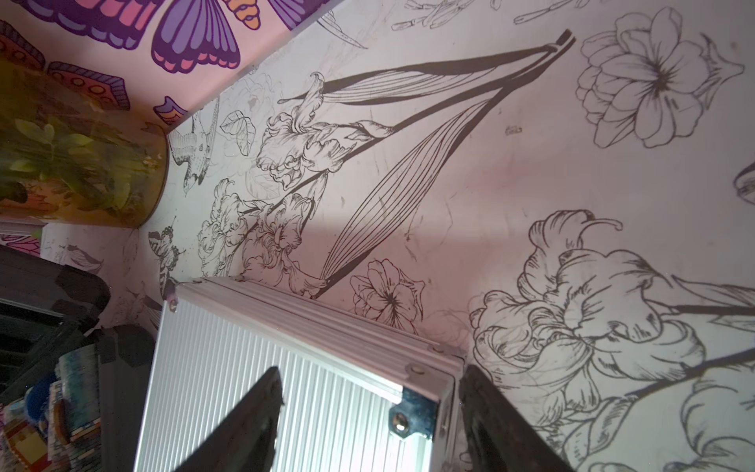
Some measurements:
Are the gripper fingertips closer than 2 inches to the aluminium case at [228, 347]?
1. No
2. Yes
1.
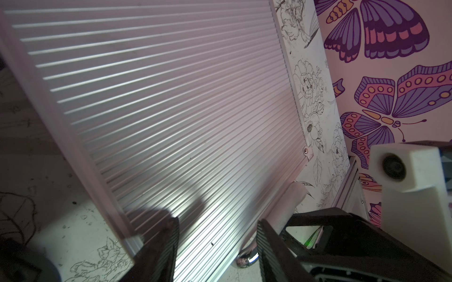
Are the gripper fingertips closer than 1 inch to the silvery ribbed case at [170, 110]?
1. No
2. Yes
1.
